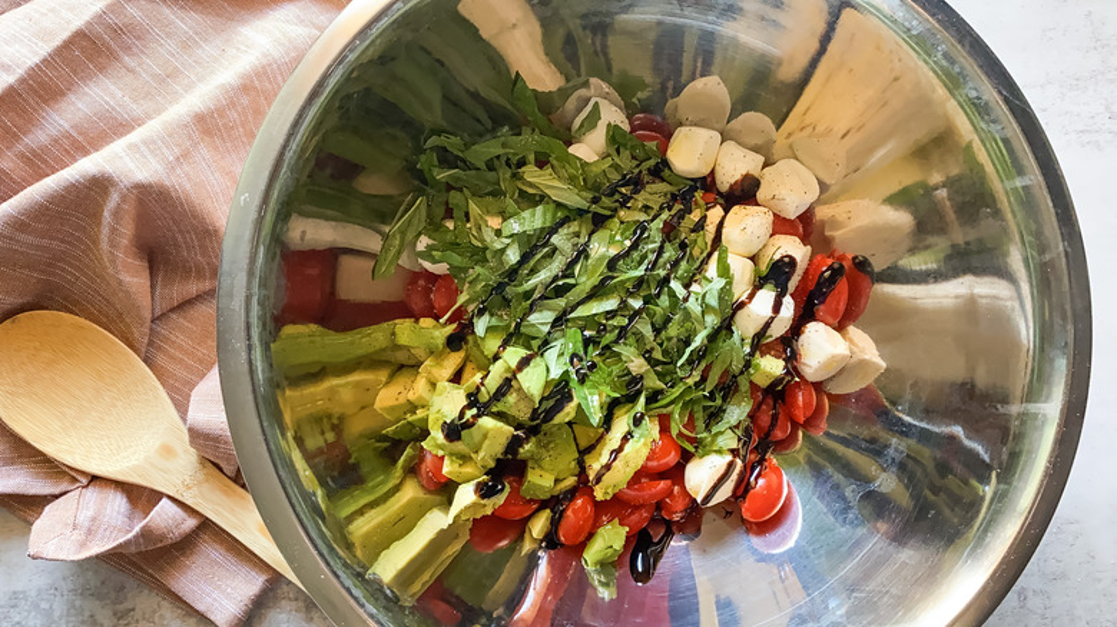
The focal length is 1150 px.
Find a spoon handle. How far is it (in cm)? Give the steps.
Pixel: (232, 513)
Edges: (192, 473), (304, 589)
Apparent span = √((304 − 192)² + (589 − 473)²) = 161 px
True span ≈ 7.2 cm
Depth = focal length × true span / apparent span = 1150 × 7.2 / 161 = 51.4 cm
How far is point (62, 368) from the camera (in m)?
0.521
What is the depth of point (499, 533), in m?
0.486
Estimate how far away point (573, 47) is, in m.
0.481
